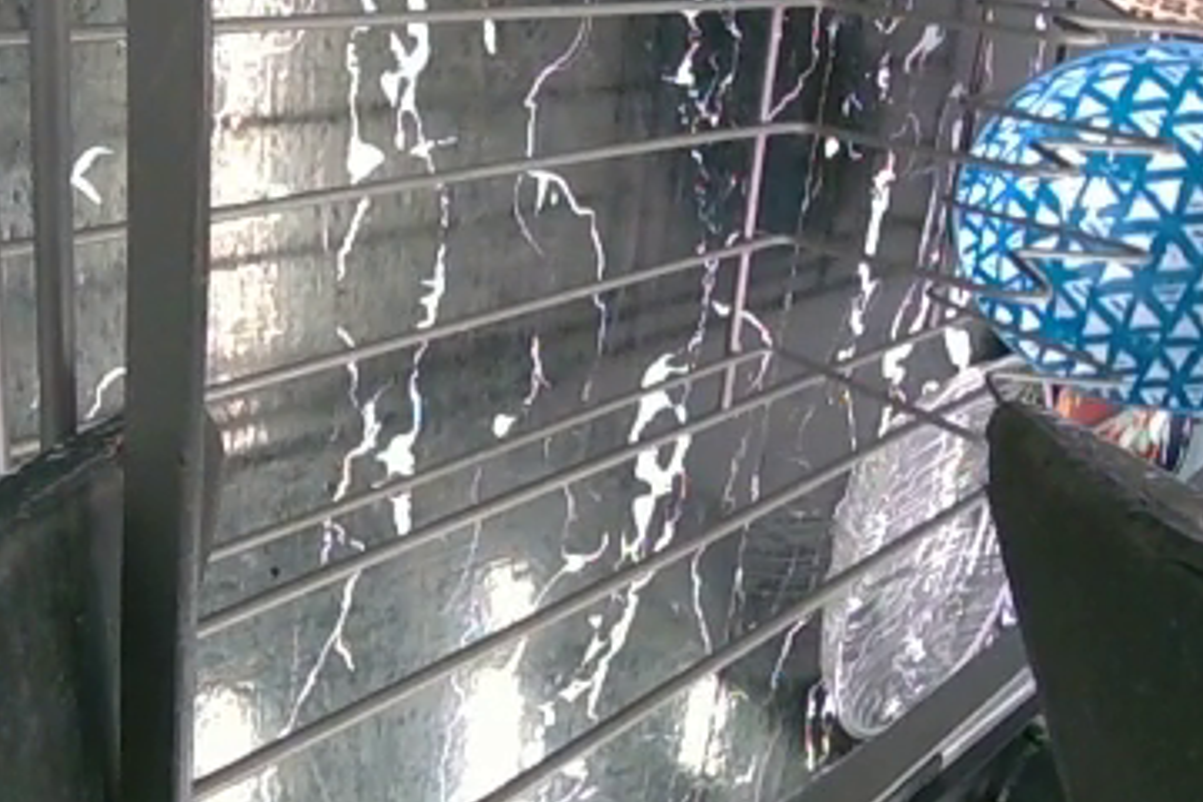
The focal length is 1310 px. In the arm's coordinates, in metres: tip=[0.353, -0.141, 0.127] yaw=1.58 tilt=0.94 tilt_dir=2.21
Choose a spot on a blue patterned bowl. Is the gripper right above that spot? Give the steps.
Blue patterned bowl: pixel (1201, 269)
Going straight down, the gripper lands at: (111, 200)
Offset right in the image ≈ 0.260 m
Offset up in the image ≈ -0.060 m
Image right, in the arm's axes = (cos(yaw), sin(yaw)) = (cos(1.58), sin(1.58)) = (-0.009, 1.000)
Image up, in the arm's axes = (-sin(yaw), cos(yaw)) = (-1.000, -0.009)
Move = offset right × image right + offset up × image up = 0.260 × (-0.009, 1.000) + (-0.060) × (-1.000, -0.009) = (0.058, 0.261) m
Target = tip + move = (0.353, -0.141) + (0.058, 0.261) = (0.411, 0.120) m
Distance to move = √(0.058² + 0.261²) = 0.267 m
Lined up (within 0.02 m)? 0.267 ≥ 0.02, so no
